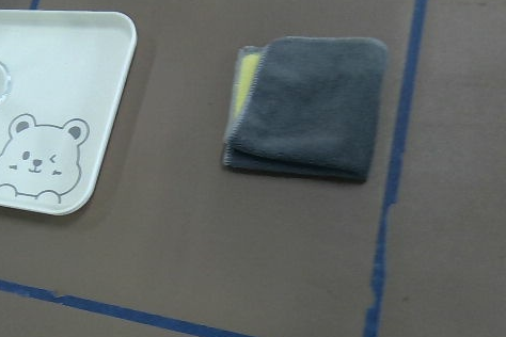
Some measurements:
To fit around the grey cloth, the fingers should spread 10.9 centimeters.
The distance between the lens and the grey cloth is 41.5 centimeters.
